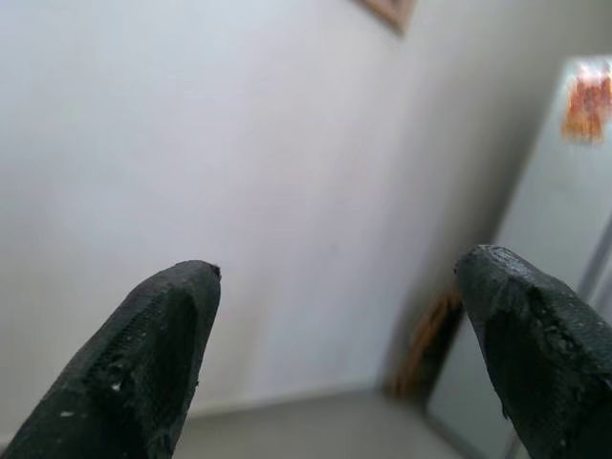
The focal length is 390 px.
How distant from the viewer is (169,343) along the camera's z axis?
0.239 ft

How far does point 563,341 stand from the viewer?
0.064 meters

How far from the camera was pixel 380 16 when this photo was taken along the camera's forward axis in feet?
3.404

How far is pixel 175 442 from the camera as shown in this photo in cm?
8.0

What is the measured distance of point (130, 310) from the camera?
0.071 metres

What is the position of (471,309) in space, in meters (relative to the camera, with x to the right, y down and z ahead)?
(0.039, 0.020, 0.092)

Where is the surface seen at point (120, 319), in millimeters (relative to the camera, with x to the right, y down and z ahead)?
(-34, 17, 69)

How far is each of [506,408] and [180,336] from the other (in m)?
0.068

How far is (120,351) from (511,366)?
72mm

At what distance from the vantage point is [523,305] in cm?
7.3

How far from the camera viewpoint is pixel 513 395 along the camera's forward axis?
0.075 meters

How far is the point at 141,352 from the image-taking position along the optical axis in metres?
0.065

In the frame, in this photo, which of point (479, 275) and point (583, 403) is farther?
point (479, 275)

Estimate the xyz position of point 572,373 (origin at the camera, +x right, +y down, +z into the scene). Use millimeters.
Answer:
(43, 24, 62)

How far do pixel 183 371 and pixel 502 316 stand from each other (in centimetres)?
6.5

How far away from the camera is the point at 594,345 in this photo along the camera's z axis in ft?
0.202

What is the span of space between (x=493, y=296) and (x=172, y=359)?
0.218 feet
